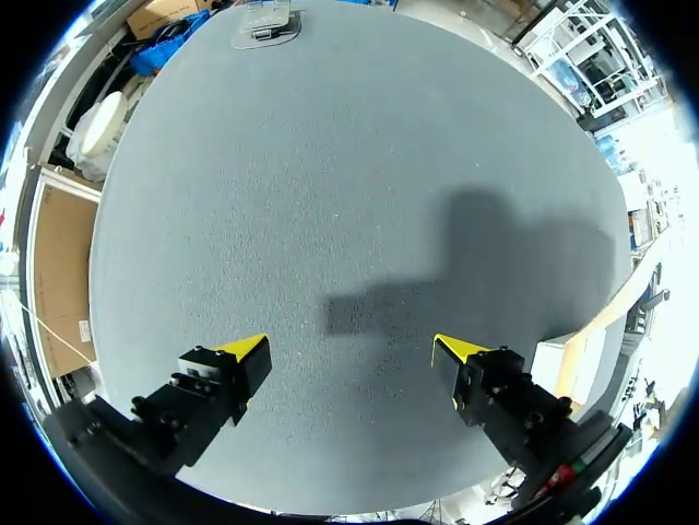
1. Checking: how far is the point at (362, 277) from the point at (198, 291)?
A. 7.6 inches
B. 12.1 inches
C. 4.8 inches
C
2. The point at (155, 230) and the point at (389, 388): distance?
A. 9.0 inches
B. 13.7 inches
A
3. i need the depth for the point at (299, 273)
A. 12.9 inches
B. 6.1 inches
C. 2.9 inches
B
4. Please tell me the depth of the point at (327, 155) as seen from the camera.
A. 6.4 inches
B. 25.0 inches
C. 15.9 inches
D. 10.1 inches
A
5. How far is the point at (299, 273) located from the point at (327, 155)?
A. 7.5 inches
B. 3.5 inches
B
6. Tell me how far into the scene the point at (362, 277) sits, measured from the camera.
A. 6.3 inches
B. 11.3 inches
A
